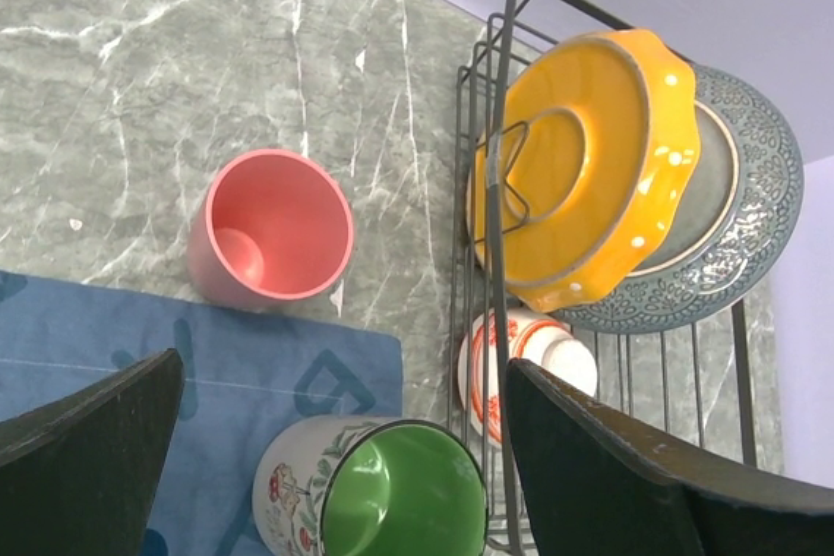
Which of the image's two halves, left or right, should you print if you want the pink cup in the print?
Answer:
left
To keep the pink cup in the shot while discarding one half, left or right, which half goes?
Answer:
right
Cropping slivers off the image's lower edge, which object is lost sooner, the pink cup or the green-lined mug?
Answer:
the green-lined mug
